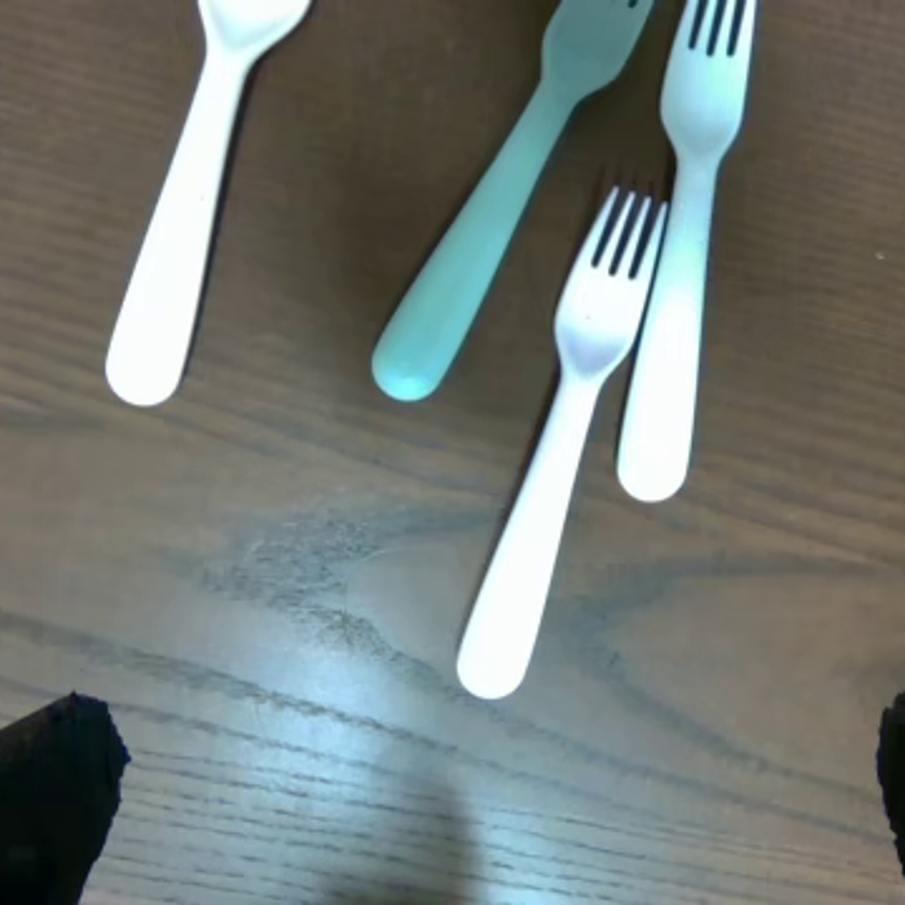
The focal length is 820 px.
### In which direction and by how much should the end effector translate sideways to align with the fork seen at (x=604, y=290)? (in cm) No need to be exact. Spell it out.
Four centimetres to the right

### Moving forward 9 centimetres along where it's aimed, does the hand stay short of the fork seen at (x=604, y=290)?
Yes

